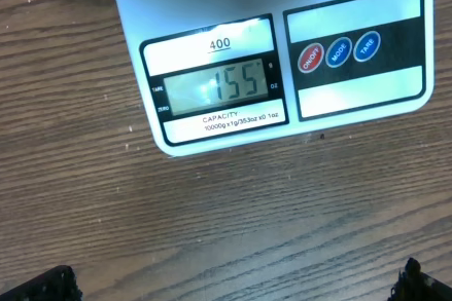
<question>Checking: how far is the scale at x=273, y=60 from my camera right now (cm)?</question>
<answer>17.0 centimetres</answer>
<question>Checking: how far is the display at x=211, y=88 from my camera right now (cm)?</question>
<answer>17.4 centimetres</answer>
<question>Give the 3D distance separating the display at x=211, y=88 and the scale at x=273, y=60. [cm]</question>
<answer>3.5 centimetres</answer>
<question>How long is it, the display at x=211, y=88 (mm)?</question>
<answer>52 millimetres</answer>
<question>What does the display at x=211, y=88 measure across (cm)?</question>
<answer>2.0 centimetres</answer>
